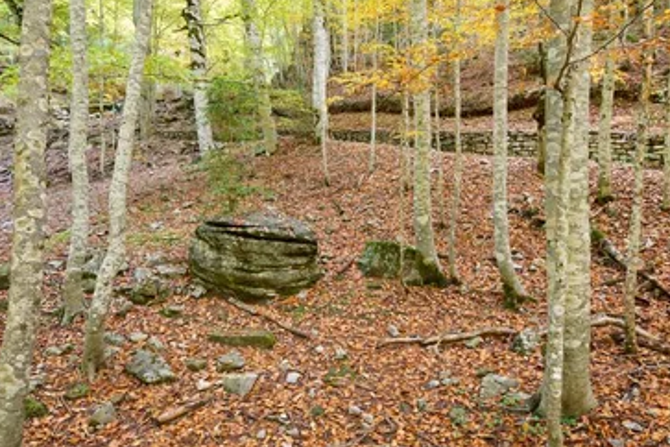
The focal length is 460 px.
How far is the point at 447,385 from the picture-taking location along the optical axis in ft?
19.0

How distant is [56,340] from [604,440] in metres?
7.05

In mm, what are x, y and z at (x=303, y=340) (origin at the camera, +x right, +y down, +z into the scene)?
(-470, 1807, 7131)

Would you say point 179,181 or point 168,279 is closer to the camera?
point 168,279

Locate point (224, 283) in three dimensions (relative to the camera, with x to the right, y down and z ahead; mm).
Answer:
(-1945, 1068, 8287)

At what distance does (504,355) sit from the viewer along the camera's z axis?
6.35 m

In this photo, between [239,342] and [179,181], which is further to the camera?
[179,181]

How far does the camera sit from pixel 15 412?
13.0 ft

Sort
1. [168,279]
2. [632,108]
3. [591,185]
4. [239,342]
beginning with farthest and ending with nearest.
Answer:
[632,108]
[591,185]
[168,279]
[239,342]

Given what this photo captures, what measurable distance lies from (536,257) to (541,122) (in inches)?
173

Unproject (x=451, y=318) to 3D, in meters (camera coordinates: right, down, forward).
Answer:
(1.94, 1.58, 7.60)

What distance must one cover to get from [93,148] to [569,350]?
24.6 meters

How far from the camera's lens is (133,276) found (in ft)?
27.7

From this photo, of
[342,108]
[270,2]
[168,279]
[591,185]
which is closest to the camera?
[168,279]

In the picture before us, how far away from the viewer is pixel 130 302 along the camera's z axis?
7956 mm

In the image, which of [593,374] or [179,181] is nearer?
[593,374]

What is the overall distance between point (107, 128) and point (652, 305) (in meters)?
26.9

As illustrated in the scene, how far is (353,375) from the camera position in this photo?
6207mm

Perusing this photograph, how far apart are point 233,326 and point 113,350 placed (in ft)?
5.64

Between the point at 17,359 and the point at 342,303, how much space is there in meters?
5.14

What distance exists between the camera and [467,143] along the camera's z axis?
1961cm

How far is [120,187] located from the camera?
233 inches

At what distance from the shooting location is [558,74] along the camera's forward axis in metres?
4.14
